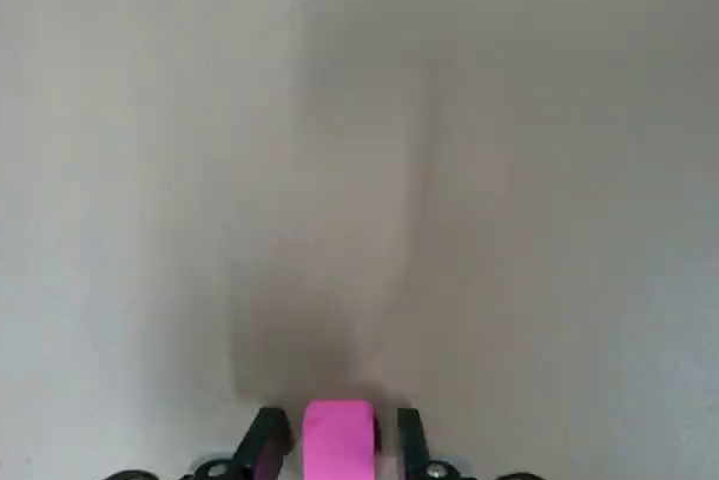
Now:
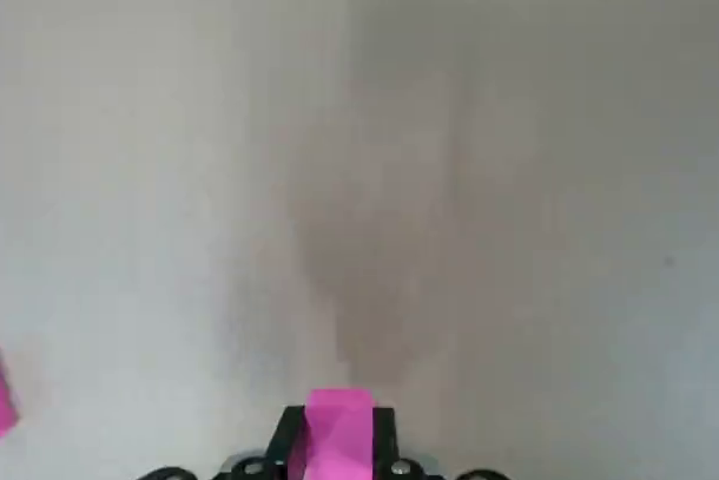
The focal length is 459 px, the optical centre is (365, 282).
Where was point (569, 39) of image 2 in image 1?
[652, 63]
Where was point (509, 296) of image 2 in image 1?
[569, 372]
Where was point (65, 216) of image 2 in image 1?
[19, 264]
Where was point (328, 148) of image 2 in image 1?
[351, 188]
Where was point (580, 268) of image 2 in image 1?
[657, 339]
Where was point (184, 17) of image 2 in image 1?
[178, 24]
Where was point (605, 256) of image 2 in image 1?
[688, 325]
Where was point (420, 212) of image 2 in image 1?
[463, 269]
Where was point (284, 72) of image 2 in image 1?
[300, 94]
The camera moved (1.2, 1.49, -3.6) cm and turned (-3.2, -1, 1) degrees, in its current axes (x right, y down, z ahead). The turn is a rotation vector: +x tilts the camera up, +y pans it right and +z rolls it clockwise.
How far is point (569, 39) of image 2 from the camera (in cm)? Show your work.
Same point in image 1: (652, 63)
Lens distortion: small
Without the rotation = (652, 63) rotated by (3.2, 1, -1) degrees = (668, 23)
Disparity in x = 668 − 569 = 99 px
Pixels from centre = 668 − 365 = 303 px
Depth = (focal length × move right − pixels from centre × move ahead) ÷ disparity = (459 × 1.2 − 303 × (-3.6)) ÷ 99 = (550.8 − (-1090.8)) ÷ 99 = 1641.6 ÷ 99 = 16.6 cm
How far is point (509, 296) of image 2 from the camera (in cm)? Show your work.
Same point in image 1: (569, 372)
Lens distortion: small
Without the rotation = (569, 372) rotated by (3.2, 1, -1) degrees = (578, 343)
Disparity in x = 578 − 509 = 69 px
Pixels from centre = 578 − 365 = 213 px
Depth = (focal length × move right − pixels from centre × move ahead) ÷ disparity = (459 × 1.2 − 213 × (-3.6)) ÷ 69 = (550.8 − (-766.8)) ÷ 69 = 1317.6 ÷ 69 = 19.1 cm
